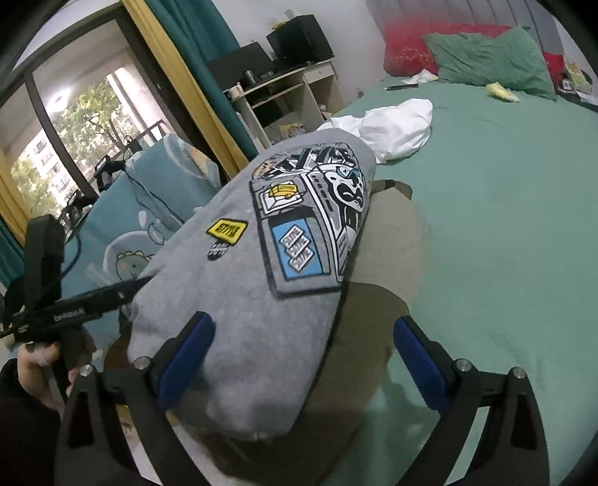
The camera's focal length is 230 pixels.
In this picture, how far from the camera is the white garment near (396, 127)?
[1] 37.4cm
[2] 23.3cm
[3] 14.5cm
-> 1
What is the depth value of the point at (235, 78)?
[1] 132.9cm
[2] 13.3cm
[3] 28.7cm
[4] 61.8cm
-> 1
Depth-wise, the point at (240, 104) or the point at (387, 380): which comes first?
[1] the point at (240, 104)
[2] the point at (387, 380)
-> 2
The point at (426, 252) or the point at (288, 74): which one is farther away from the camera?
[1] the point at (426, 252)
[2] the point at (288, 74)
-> 2
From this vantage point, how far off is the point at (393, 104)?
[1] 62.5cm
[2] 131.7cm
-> 1
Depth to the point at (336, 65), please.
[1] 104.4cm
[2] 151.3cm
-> 2
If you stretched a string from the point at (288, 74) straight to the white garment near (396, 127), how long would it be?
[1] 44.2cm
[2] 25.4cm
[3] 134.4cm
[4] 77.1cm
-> 3
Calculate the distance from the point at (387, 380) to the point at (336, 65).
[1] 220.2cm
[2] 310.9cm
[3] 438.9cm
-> 1
